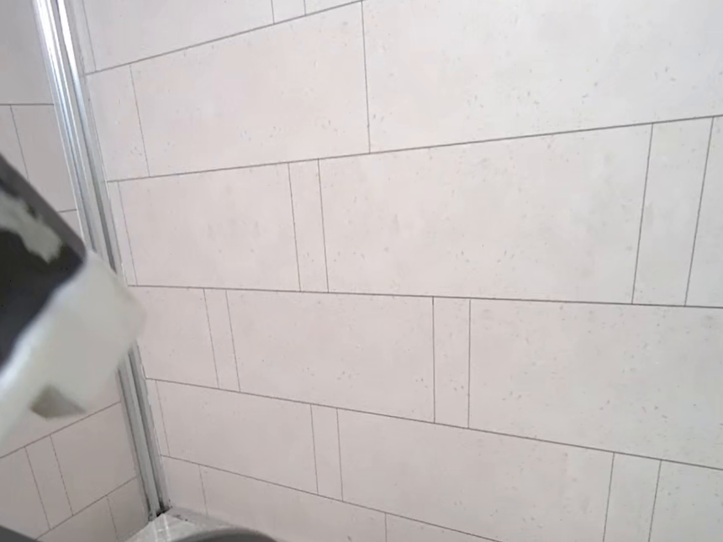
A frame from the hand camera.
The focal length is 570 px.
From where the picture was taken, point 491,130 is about 54.0 cm away.
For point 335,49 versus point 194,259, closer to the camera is point 335,49.
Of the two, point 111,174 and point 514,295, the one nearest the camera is point 514,295.
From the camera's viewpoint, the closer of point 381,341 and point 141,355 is point 381,341.
